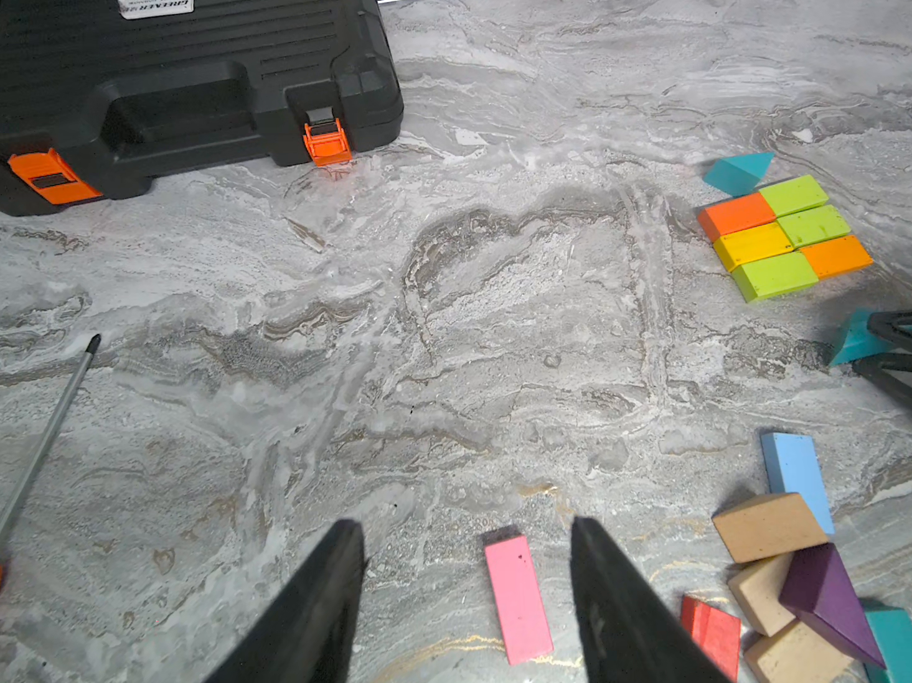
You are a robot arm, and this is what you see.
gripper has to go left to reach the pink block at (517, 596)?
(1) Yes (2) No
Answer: (2) No
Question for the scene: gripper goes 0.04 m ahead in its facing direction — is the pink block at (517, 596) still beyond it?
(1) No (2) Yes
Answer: (2) Yes
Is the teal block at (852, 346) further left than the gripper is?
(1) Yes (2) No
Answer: (2) No
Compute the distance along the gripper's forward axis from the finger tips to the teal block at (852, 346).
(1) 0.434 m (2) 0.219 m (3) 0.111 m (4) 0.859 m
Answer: (2) 0.219 m
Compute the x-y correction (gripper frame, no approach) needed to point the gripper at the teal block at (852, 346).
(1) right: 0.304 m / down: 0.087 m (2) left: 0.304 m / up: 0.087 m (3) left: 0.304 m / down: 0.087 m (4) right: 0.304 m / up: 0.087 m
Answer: (1) right: 0.304 m / down: 0.087 m
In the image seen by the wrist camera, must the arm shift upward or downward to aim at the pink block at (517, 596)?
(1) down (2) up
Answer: (1) down
